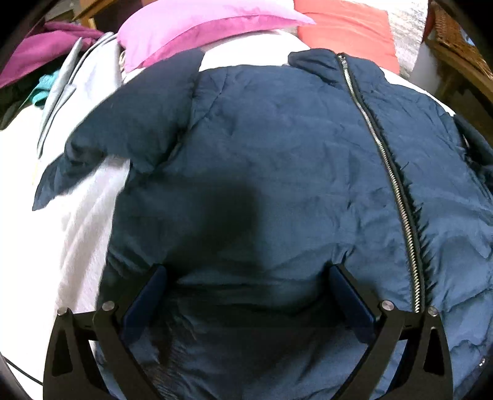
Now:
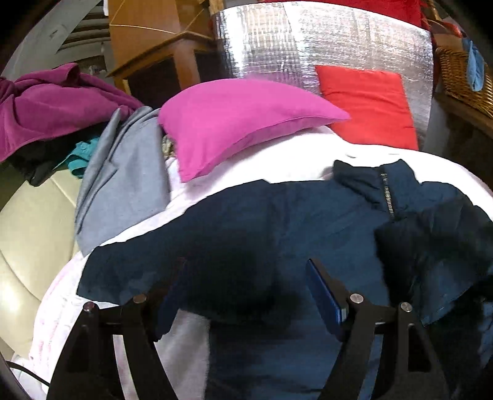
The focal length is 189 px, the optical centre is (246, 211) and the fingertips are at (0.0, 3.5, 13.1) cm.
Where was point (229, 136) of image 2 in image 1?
[175, 29]
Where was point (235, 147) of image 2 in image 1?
[182, 40]
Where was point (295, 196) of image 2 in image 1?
[238, 72]
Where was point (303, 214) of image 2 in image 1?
[244, 83]
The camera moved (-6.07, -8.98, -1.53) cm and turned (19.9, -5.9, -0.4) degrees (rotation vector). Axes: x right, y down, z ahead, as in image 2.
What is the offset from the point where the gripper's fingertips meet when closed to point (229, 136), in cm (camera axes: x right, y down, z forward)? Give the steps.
Same point in image 1: (175, 29)
Lens distortion: too large to triangulate
Estimated depth ≈ 29.4 cm
Right of the camera ≈ -2.8 cm
Down from the camera ≈ -12.4 cm
Offset = (right, down, depth) - fingertips = (-2.8, -12.4, 29.4) - (0.0, 3.5, 13.1) = (-2.8, -15.9, 16.3) cm
Between the fingers? no
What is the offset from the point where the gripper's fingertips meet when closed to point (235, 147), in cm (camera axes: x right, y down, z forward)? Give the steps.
Same point in image 1: (182, 40)
Lens distortion: too large to triangulate
Estimated depth ≈ 31.5 cm
Right of the camera ≈ -1.8 cm
Down from the camera ≈ -11.1 cm
Offset = (right, down, depth) - fingertips = (-1.8, -11.1, 31.5) - (0.0, 3.5, 13.1) = (-1.8, -14.6, 18.4) cm
Between the fingers? no
